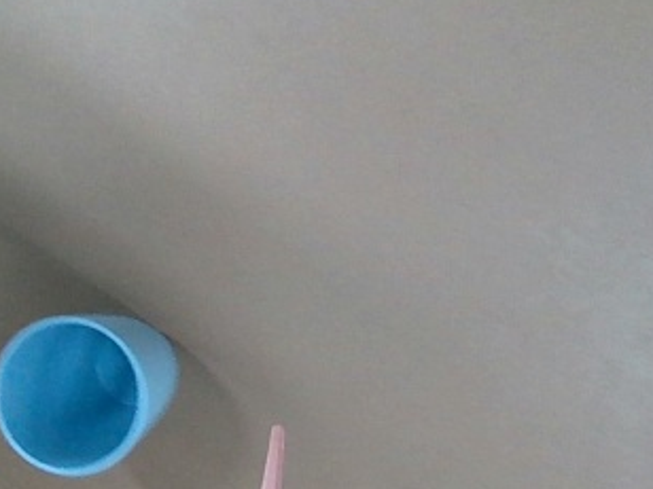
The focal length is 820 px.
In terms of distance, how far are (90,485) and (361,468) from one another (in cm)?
17.0

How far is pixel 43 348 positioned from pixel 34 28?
200 millimetres

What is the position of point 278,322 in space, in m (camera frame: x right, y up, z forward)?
(-0.029, -0.047, 0.486)

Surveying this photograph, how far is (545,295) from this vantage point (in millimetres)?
471

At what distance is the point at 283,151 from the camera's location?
1.593 feet

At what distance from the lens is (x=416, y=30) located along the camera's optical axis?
47.8 cm

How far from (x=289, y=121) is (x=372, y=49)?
0.062m

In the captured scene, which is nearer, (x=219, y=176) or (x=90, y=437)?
(x=90, y=437)

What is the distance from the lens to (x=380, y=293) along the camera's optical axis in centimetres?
48.0

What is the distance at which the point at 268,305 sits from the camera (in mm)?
487

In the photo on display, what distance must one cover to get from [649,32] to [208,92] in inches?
9.84

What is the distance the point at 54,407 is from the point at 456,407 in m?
0.230

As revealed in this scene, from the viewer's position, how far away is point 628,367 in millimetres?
467

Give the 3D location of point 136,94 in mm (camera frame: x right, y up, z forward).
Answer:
(-113, 89, 494)

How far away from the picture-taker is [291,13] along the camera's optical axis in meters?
0.485

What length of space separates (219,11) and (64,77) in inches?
4.00

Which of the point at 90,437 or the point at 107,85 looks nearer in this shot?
the point at 90,437

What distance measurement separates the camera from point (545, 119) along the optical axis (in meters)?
0.472

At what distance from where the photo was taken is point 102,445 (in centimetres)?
43.0

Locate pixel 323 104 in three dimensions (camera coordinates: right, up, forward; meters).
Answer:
(-0.002, 0.080, 0.483)

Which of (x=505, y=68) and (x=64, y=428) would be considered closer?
(x=64, y=428)
